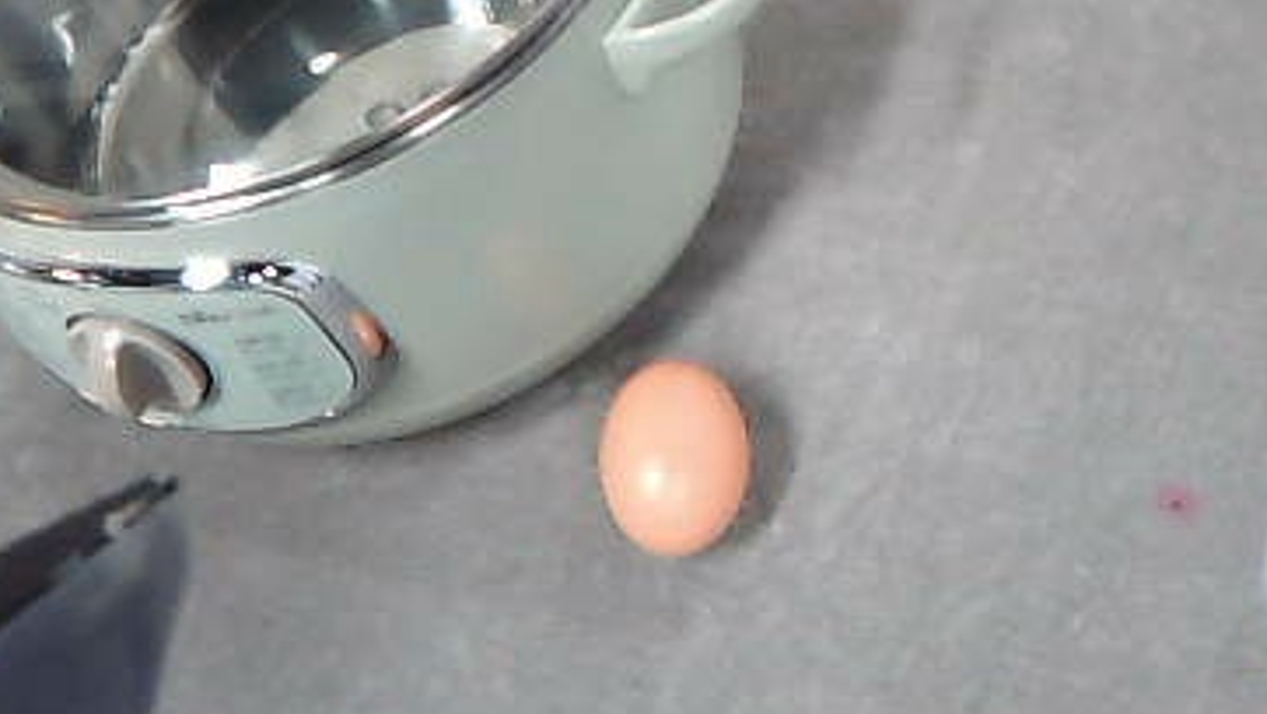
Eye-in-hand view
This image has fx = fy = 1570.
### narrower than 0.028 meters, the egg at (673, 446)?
Nope.

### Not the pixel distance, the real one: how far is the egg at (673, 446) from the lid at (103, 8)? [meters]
About 0.250 meters.

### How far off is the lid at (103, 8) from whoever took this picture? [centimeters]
About 52.4 centimeters.

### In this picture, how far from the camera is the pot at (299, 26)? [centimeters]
About 56.4 centimeters.

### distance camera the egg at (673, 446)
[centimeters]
About 43.7 centimeters.

